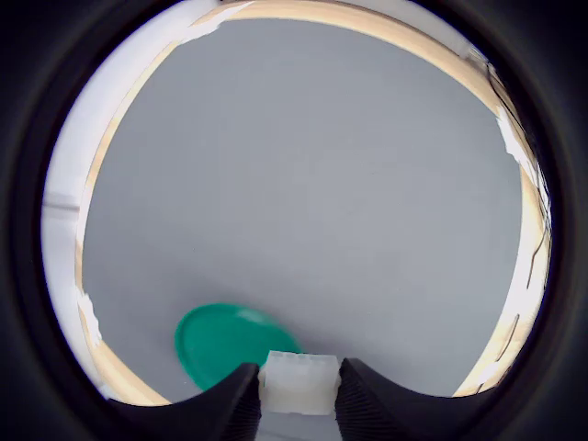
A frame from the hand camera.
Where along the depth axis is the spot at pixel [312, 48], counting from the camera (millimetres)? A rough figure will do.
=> 149
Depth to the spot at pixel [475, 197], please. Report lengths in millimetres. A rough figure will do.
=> 133
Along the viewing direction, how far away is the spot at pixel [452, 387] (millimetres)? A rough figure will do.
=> 122
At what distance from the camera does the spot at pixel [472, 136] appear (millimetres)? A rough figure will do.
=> 136
